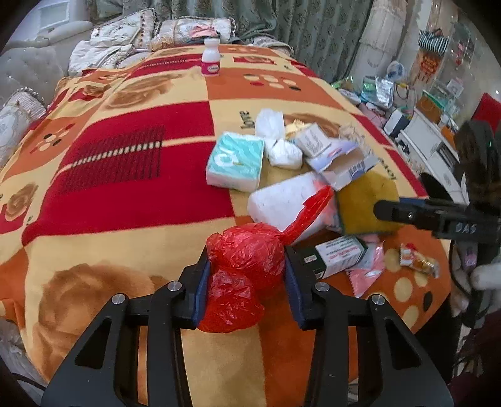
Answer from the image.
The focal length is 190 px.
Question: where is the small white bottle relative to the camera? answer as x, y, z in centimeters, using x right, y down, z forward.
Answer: (-10.3, -39.4, 41.7)

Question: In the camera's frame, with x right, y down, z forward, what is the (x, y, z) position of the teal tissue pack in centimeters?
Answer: (-1.5, -5.1, 21.5)

